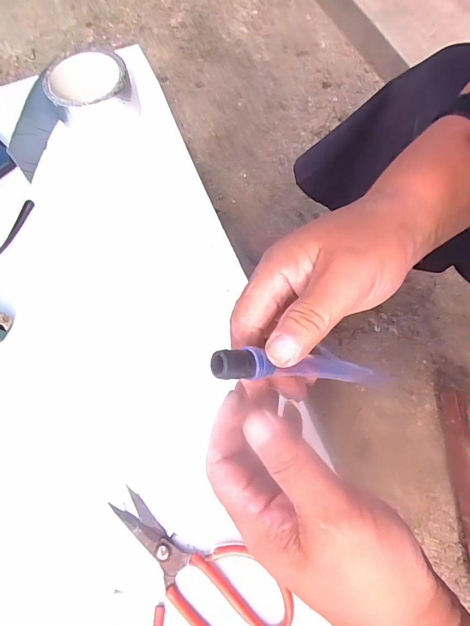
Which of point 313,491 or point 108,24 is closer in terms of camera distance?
point 313,491

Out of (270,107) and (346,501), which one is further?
(270,107)

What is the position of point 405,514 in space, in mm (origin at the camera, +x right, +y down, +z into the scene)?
(288, 340, 614)

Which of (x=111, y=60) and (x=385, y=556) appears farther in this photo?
(x=111, y=60)

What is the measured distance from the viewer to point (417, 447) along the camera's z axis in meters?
0.631

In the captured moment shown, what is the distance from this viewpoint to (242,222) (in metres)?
0.819

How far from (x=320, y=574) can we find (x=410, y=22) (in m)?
1.193

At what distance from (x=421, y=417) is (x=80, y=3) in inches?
57.53

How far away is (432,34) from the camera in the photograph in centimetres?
93.6

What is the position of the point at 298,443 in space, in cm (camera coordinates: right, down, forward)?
(3.1, 6.3, 17.8)

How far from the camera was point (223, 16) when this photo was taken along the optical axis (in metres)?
1.074

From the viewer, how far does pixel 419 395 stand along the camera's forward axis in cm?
67.0

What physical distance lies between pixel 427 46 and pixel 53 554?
48.85 inches

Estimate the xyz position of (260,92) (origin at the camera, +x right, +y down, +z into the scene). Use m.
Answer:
(0.065, -0.561, 0.965)

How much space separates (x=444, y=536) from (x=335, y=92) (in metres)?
1.003

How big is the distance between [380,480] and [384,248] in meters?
0.562

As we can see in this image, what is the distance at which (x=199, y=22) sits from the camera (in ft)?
3.501

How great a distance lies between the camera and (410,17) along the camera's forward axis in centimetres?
93.4

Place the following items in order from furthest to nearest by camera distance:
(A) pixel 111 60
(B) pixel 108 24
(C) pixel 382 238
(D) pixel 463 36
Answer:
(B) pixel 108 24 > (D) pixel 463 36 > (A) pixel 111 60 > (C) pixel 382 238

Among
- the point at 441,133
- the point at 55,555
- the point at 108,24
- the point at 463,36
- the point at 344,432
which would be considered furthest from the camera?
the point at 108,24

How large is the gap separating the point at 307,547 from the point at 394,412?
0.564 meters

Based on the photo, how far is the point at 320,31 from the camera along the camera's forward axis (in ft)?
3.379

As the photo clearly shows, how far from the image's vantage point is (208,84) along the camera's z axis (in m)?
0.983
